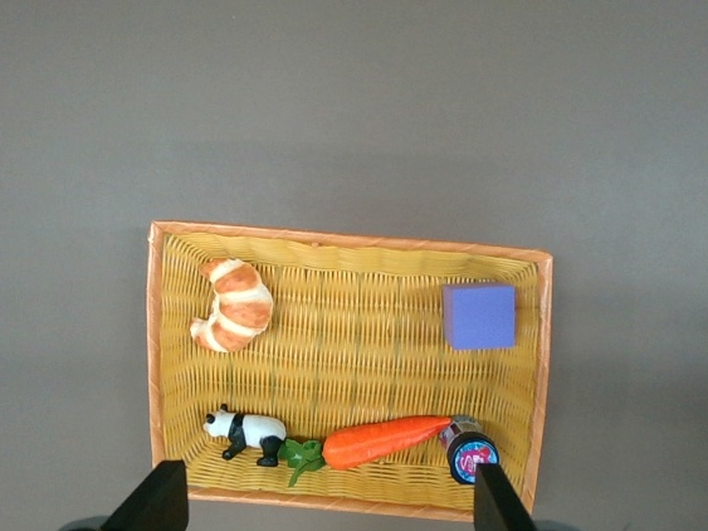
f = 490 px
1. Please check if the purple block at column 478, row 308's width goes beyond 3.9 in.
No
2. Where along the depth axis is the croissant at column 238, row 320, counting from the camera?
Close to 19.2 in.
3. What is the distance between the camera and the purple block at column 478, row 308?
Maybe 18.6 in.
4. Tell me the distance between the camera and the small jar at column 464, row 441.
18.6 in or so.
